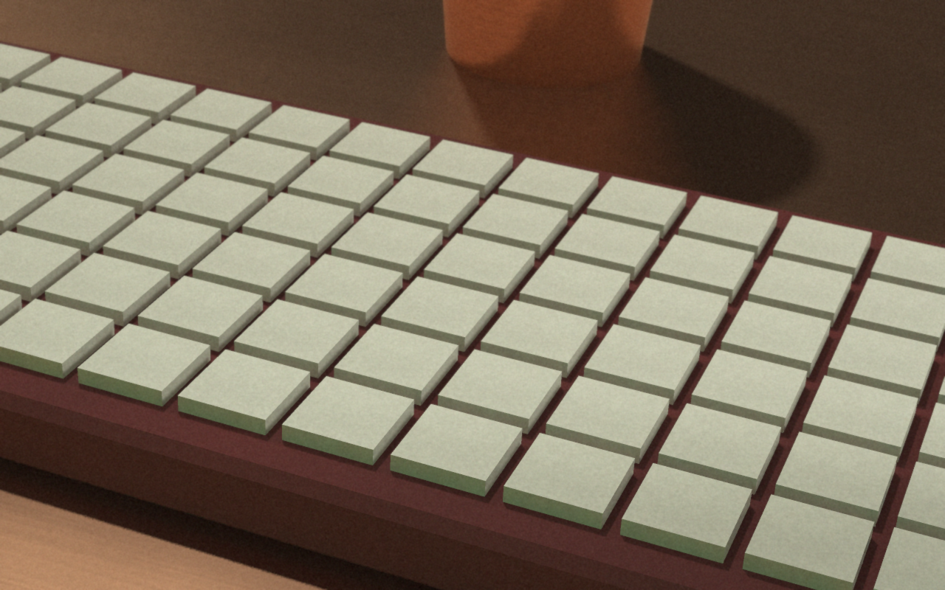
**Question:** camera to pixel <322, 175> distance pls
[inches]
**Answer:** 14.4 inches.

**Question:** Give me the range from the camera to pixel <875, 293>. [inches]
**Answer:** 13.1 inches.

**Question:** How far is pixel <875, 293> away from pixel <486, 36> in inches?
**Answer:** 5.9 inches.

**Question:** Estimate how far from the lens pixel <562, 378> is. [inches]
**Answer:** 12.1 inches.

